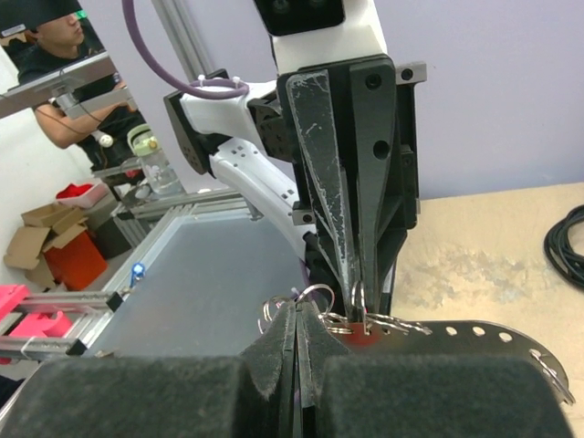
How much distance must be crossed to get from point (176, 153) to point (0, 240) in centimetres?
189.1

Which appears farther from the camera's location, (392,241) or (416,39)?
(416,39)

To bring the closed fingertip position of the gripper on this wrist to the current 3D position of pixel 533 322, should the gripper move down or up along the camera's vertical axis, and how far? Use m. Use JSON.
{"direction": "down", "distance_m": 0.093}

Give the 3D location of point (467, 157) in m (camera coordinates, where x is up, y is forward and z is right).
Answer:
(0.104, 0.665, 0.299)

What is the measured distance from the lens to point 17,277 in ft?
7.830

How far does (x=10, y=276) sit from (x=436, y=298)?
2.615 metres

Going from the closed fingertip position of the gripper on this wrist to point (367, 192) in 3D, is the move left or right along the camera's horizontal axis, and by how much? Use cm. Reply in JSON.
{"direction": "right", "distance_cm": 3.4}

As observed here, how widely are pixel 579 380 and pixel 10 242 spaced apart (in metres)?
2.795

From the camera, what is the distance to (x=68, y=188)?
2.678 meters

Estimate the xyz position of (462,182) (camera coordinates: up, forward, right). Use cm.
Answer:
(6.5, 69.3, 30.2)

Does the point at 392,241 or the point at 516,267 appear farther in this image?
the point at 516,267

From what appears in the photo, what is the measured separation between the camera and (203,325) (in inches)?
24.91

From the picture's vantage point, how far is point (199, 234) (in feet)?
2.870

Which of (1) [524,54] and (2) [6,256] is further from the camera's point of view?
(2) [6,256]

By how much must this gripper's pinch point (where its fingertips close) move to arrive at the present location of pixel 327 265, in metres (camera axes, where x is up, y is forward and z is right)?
(-0.025, 0.297, 0.038)

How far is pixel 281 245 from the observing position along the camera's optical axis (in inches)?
29.04

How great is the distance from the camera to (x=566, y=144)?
1.984ft

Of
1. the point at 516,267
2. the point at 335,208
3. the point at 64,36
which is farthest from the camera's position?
the point at 64,36

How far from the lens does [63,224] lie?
7.683 feet

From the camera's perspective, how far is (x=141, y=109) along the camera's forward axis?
1000mm

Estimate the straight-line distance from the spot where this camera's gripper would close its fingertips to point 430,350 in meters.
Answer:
0.054

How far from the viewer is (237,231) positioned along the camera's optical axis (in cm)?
83.4

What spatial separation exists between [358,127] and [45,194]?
2.930 metres

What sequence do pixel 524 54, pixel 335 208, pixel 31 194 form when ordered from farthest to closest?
pixel 31 194
pixel 524 54
pixel 335 208

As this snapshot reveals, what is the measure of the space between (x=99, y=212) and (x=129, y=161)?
1107 mm

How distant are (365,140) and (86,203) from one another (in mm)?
2672

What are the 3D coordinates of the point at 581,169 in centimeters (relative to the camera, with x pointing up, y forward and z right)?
(7.9, 61.5, 46.3)
